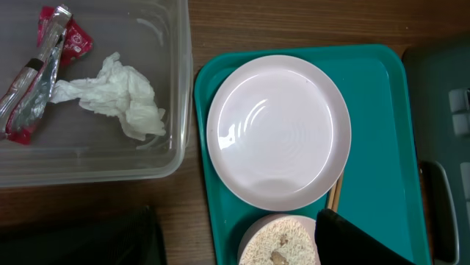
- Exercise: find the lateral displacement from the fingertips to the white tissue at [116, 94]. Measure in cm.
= left: 11.3
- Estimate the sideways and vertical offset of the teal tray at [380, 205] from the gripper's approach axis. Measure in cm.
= right: 21.0, down: 17.2
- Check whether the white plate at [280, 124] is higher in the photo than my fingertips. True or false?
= True
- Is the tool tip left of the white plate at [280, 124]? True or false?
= True
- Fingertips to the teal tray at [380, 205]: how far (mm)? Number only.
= 332
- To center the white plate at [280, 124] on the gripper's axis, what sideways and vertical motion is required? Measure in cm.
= right: 5.6, down: 5.2
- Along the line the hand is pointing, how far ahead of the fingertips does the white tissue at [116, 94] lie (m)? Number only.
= 0.148
